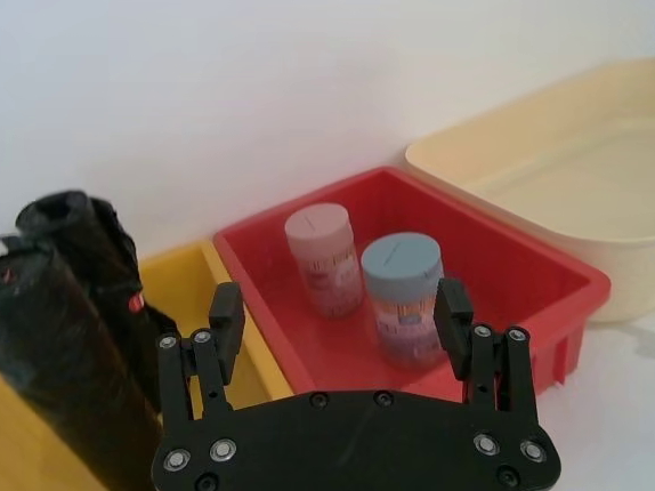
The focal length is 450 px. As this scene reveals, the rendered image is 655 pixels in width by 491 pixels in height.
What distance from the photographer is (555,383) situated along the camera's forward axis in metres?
0.30

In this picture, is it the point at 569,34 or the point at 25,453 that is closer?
the point at 25,453

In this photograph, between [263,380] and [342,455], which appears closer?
[342,455]

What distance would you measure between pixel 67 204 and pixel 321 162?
0.22m

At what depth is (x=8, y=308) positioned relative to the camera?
17.7 cm

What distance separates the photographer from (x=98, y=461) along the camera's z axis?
23.7cm

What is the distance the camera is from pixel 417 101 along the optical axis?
45.5cm

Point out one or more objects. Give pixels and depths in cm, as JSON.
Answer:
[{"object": "bag", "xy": [105, 262], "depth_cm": 27.1}]

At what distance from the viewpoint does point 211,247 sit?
1.285ft

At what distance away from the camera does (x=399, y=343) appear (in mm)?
310

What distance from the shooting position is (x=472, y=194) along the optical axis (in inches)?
14.48

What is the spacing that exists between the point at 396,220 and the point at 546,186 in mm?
203

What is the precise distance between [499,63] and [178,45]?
1.127ft

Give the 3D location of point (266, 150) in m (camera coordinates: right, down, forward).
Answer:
(-0.053, -0.082, 0.390)

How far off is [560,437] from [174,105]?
0.35 metres

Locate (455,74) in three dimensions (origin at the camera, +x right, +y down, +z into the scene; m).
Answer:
(0.133, -0.177, 0.469)

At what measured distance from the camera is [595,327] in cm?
33.8

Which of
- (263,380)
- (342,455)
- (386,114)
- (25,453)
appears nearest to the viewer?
(342,455)
